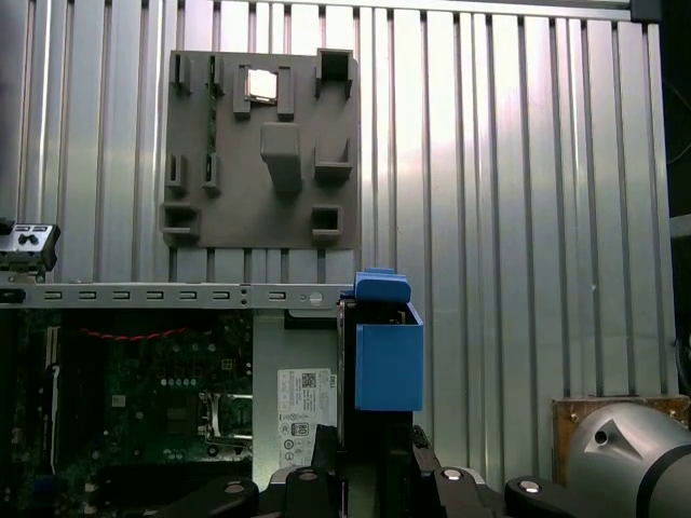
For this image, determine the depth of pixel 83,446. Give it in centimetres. 39.1 cm
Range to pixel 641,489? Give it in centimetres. 38.2 cm
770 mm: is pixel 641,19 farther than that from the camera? No
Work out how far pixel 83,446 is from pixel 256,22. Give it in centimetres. 47.5 cm
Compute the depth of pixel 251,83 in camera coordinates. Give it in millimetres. 455 mm
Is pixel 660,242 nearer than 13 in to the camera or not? No
